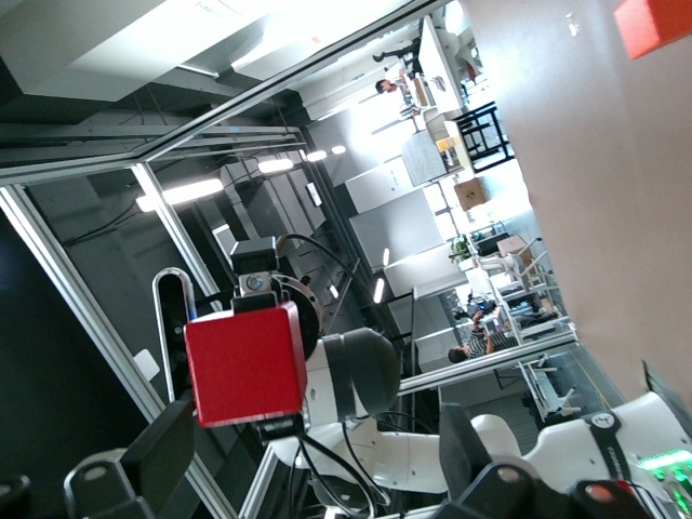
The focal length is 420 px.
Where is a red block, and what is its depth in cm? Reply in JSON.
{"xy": [245, 359], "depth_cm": 22.9}
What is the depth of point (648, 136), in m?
0.500
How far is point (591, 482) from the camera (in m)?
0.100
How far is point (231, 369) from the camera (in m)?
0.228
